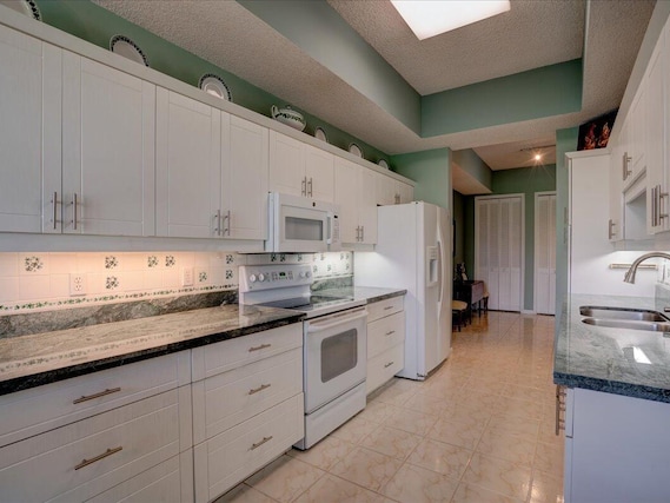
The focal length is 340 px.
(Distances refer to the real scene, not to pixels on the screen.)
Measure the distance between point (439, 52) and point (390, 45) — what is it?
1.44 ft

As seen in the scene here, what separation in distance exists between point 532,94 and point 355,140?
1.73m

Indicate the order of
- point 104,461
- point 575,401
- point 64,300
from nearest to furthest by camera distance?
point 575,401 < point 104,461 < point 64,300

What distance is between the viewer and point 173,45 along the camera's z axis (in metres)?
2.04

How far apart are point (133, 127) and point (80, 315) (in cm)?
93

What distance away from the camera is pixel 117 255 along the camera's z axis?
6.06ft

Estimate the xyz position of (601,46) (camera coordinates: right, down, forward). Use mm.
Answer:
(1630, -1253, 2022)

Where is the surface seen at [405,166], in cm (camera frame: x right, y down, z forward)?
(90, -107, 426)

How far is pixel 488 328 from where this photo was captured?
209 inches

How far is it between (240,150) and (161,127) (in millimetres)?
468

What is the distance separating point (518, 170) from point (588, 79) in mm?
4488

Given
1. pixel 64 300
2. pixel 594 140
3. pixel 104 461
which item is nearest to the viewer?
pixel 104 461

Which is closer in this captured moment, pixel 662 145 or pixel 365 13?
pixel 662 145

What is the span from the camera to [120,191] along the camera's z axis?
5.20ft

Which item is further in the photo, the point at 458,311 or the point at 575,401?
the point at 458,311

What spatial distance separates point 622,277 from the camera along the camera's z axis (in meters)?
2.74

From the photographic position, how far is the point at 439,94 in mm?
3560

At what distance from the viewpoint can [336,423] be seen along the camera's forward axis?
2.38m

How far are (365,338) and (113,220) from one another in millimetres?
1868

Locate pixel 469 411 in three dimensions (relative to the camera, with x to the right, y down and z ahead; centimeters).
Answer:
(105, 125, 262)

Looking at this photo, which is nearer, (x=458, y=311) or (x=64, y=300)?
(x=64, y=300)

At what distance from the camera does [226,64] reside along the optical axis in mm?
2250

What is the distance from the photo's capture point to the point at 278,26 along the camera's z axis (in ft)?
6.24
